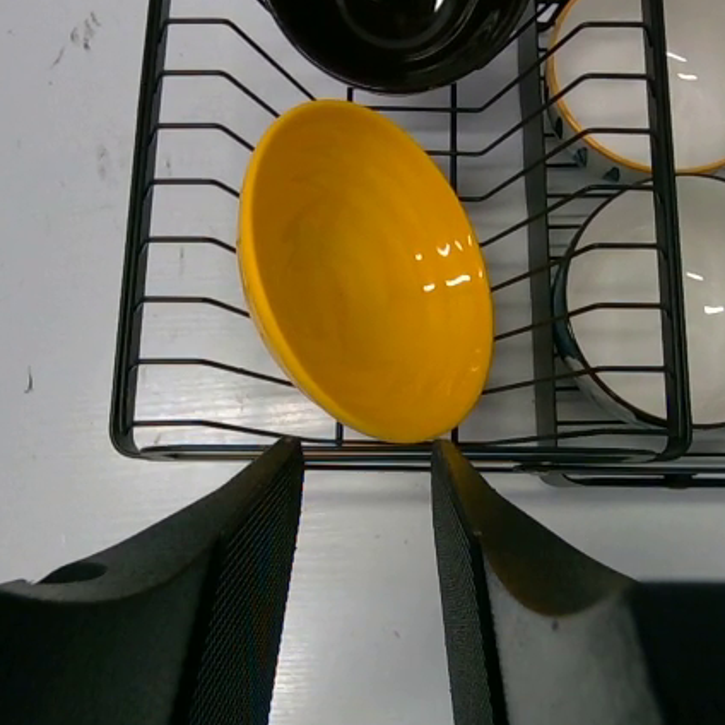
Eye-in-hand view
**Given the gripper's current pointing direction, how far ahead of the fingertips is the orange-yellow bowl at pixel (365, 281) (inches)? Reply in plain English.**
About 4.4 inches.

